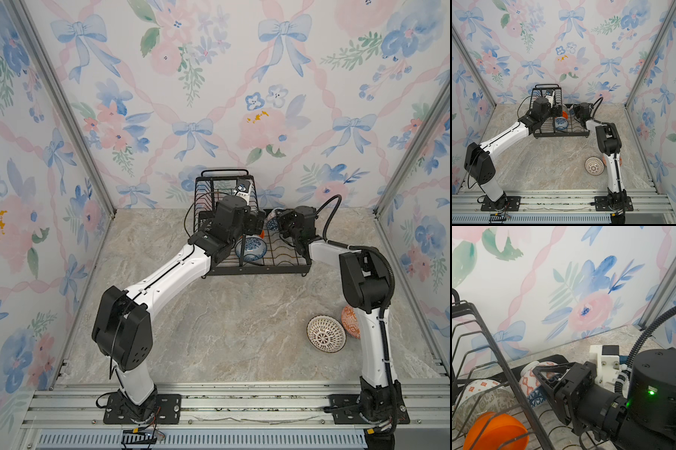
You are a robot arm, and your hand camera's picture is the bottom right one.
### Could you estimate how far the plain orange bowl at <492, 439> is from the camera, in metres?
0.276 metres

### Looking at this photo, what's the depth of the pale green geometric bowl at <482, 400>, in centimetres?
29.6 centimetres

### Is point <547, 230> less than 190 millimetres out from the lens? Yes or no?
no

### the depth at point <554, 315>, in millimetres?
534 millimetres

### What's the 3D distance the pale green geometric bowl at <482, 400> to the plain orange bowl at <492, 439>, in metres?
0.059 metres

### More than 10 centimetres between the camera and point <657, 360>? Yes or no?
yes

